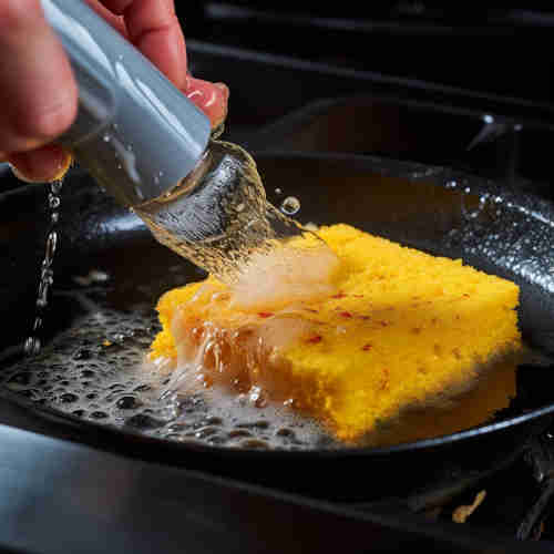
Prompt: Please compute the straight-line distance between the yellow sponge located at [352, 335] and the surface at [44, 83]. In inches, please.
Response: 5.1 inches.

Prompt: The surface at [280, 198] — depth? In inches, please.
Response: 19.4 inches.

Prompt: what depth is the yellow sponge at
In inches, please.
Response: 14.6 inches.

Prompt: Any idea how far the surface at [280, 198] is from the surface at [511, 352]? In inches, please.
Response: 5.2 inches.

